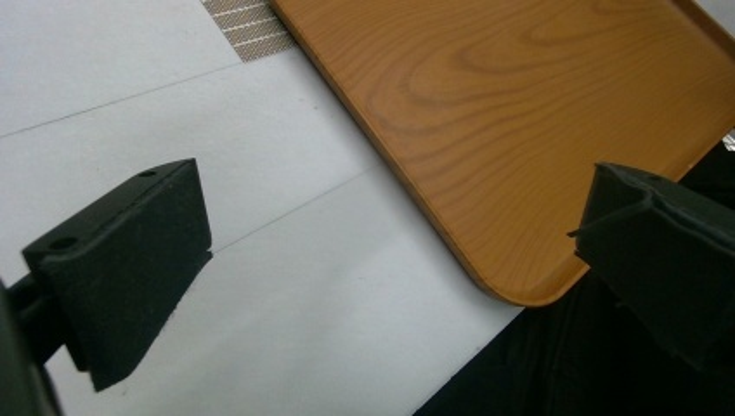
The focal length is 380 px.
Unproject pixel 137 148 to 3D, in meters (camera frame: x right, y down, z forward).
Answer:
(-0.108, -0.028, 0.176)

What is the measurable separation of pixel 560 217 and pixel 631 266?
0.167m

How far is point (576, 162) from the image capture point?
246mm

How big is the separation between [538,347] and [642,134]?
191 millimetres

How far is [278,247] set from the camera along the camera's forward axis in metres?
0.175

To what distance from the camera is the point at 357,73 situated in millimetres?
226

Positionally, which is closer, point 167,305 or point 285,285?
point 167,305

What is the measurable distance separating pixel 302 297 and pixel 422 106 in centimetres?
13.4

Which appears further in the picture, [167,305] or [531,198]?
[531,198]

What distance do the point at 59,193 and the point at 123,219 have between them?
0.133 m

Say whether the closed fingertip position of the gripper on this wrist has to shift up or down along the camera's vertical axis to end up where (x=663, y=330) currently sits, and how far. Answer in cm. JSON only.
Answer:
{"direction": "down", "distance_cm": 2.6}

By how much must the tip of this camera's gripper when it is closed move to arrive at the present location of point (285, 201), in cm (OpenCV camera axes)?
(-4.5, 0.1, 7.8)

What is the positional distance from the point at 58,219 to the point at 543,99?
11.18 inches

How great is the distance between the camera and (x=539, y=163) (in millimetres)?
237

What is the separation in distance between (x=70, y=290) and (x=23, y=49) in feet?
0.649

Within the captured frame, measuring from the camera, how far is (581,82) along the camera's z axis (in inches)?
11.03

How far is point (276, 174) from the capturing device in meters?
0.190

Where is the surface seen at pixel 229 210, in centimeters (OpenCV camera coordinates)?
(-6.5, 0.1, 17.6)

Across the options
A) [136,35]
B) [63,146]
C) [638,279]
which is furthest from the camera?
[136,35]

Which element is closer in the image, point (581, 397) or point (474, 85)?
point (581, 397)

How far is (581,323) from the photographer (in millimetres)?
199

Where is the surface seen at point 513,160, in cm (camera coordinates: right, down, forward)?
(9.0, -3.0, 23.2)

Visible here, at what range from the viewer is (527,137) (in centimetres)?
24.3

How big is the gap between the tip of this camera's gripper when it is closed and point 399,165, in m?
0.097

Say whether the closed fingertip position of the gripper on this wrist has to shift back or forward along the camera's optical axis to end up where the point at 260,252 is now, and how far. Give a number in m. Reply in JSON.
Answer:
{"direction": "forward", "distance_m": 0.064}

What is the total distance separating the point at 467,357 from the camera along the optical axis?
0.585 ft

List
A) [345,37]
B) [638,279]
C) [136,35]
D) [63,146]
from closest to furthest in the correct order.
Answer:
[638,279], [63,146], [136,35], [345,37]
